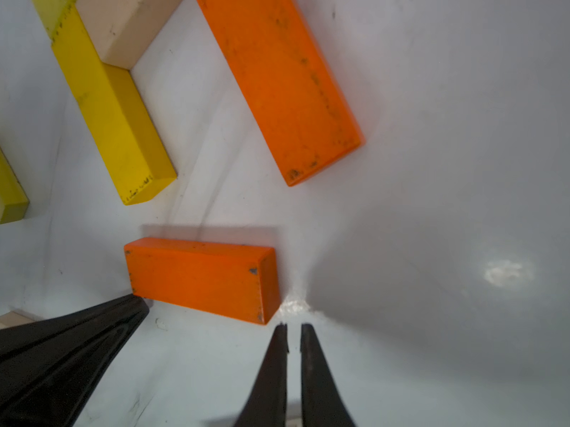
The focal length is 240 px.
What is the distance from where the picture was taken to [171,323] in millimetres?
155

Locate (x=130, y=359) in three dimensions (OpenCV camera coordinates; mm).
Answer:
(-116, 102, 186)

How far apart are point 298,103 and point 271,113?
10 millimetres

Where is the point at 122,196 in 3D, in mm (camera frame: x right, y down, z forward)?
(-83, -8, 125)

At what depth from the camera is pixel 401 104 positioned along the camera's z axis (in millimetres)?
76

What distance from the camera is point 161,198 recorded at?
0.439 feet

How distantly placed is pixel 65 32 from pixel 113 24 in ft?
0.12

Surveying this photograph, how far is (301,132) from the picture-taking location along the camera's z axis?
78 millimetres

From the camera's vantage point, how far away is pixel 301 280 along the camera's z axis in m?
0.11

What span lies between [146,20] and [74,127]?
0.09 meters

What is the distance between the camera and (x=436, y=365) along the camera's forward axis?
0.09 m

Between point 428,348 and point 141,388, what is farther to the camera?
point 141,388

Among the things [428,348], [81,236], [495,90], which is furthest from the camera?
[81,236]

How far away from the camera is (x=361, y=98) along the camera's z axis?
80mm

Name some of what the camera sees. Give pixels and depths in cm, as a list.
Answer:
- slanted orange block (283, 89): 7.7 cm

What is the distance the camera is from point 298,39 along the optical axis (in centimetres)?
7.2

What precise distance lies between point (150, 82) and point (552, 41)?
0.495ft

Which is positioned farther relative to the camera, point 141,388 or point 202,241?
point 141,388
